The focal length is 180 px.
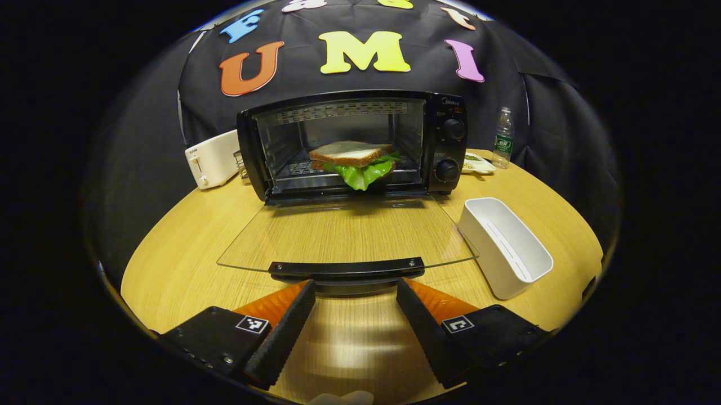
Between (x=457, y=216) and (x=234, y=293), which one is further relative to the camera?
(x=457, y=216)

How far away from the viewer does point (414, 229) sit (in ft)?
0.728

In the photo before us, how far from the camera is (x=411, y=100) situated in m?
0.189

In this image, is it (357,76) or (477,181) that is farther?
(357,76)

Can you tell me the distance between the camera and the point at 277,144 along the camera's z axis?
0.927 ft

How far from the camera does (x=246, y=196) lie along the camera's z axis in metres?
0.337

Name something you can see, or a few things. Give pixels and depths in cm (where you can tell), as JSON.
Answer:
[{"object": "white tray", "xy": [507, 247], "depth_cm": 16.4}, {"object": "wooden table", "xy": [180, 264]}, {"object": "black electric oven", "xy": [445, 146], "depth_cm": 21.3}, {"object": "white toaster", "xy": [211, 160], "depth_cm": 34.1}, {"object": "sandwich", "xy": [352, 157], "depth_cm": 23.4}]

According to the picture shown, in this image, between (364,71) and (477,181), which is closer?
(477,181)

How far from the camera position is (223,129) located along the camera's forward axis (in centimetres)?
50.4

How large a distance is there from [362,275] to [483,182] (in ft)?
1.125

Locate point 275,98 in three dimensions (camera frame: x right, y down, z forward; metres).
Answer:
(-0.294, -0.436, 0.472)

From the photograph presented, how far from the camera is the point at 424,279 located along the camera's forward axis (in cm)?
16.0

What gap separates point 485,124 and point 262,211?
86.8 centimetres

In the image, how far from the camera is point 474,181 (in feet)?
1.051

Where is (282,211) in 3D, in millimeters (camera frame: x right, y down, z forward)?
(-128, 9, 283)

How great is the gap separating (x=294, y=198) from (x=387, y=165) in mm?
152

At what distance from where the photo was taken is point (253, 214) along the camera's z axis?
0.919 ft

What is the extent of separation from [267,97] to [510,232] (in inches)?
30.38
